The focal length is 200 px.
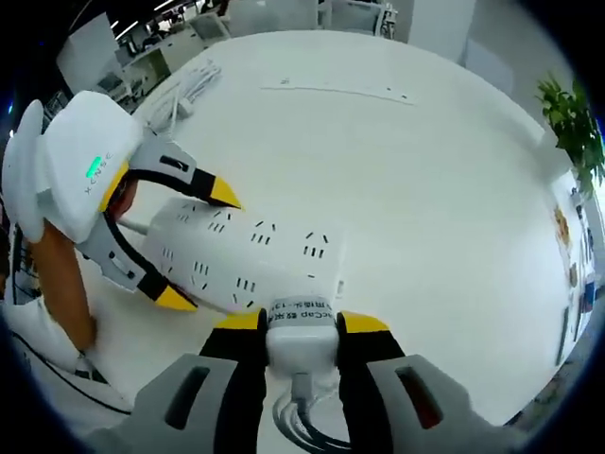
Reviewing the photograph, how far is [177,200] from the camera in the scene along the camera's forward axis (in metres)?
0.19

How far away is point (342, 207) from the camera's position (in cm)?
19.8

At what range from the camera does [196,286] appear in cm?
15.4

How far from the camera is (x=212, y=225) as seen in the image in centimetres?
16.8

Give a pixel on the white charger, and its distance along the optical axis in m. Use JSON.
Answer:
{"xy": [301, 331], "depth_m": 0.080}

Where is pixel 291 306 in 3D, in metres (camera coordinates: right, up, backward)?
(-0.006, -0.043, -0.101)

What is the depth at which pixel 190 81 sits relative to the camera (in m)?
0.29

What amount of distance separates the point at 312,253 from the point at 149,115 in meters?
0.42

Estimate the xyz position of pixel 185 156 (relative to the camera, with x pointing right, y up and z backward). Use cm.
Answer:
(-9.5, 5.6, -13.6)

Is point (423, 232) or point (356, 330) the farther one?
point (423, 232)

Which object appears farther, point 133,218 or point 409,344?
point 133,218

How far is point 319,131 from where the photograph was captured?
0.24 metres

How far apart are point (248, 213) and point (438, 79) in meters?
0.59

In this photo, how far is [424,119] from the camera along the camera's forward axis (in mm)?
254

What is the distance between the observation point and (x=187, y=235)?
0.540 ft

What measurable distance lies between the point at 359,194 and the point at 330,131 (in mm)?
102

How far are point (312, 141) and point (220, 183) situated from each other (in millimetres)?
130

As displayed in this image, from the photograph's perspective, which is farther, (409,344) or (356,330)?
(409,344)
